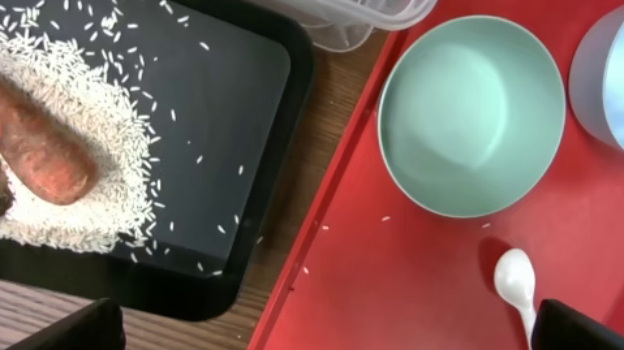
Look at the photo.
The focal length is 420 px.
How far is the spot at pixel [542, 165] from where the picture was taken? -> 0.259 m.
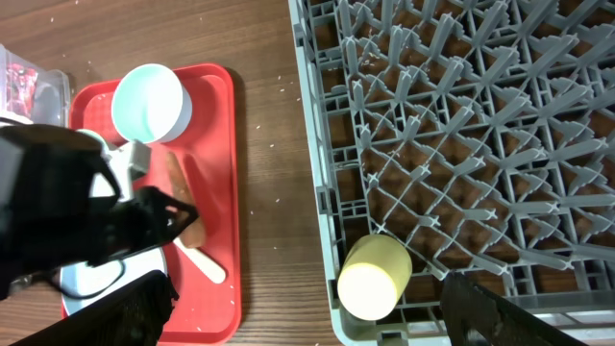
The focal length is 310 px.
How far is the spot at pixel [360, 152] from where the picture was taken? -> 0.406 m.
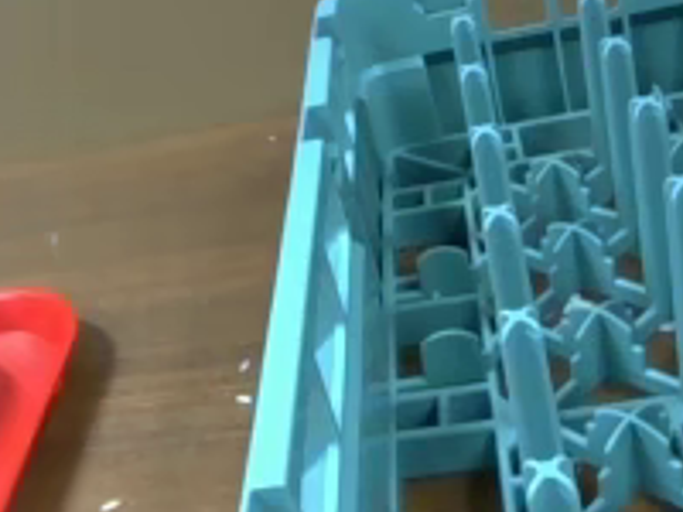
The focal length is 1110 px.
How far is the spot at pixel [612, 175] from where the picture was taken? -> 0.442 m.
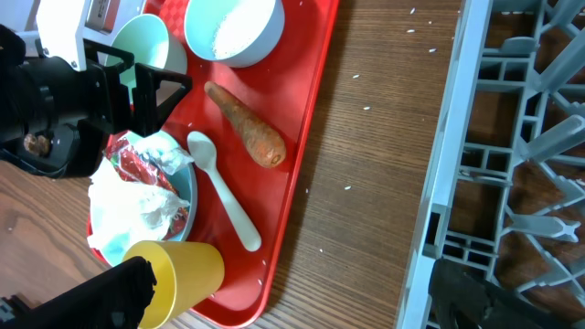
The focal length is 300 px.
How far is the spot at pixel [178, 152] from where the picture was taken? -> 0.344 m.
